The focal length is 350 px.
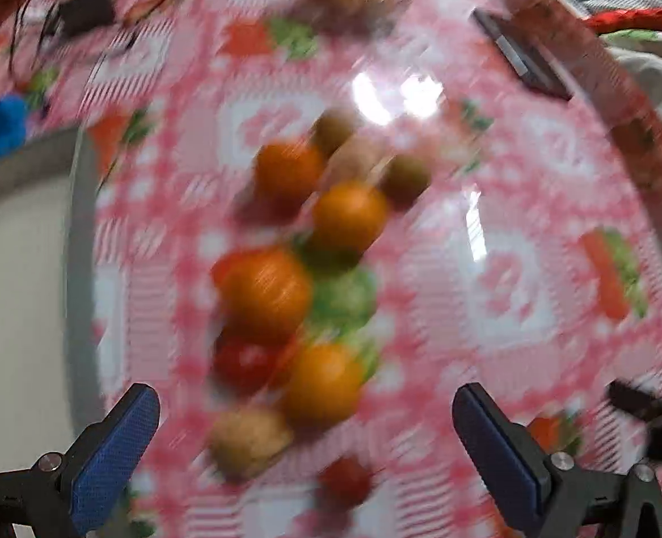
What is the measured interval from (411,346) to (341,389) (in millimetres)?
51

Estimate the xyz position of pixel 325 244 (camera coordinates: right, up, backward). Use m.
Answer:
(-0.002, 0.012, -0.171)

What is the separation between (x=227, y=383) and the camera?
14.8 centimetres

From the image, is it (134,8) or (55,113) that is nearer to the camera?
(55,113)

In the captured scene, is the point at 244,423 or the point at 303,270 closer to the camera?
the point at 244,423

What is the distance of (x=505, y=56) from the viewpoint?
0.961 feet

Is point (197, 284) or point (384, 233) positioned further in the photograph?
point (384, 233)

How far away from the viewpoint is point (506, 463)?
0.069m

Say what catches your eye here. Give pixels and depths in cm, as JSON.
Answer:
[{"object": "papery husked fruit", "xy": [248, 439], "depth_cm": 13.0}, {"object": "cherry tomato", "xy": [344, 475], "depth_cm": 12.7}]

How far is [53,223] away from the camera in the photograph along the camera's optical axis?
161 mm

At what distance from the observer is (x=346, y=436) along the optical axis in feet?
0.477

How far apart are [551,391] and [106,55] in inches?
16.78

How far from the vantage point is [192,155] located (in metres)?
0.191

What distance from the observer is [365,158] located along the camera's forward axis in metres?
0.181

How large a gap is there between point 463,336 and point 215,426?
12.9 centimetres

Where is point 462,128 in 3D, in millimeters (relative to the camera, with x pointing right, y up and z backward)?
(97, 103, -229)

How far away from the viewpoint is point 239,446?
0.129 m

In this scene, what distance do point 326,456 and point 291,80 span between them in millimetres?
237
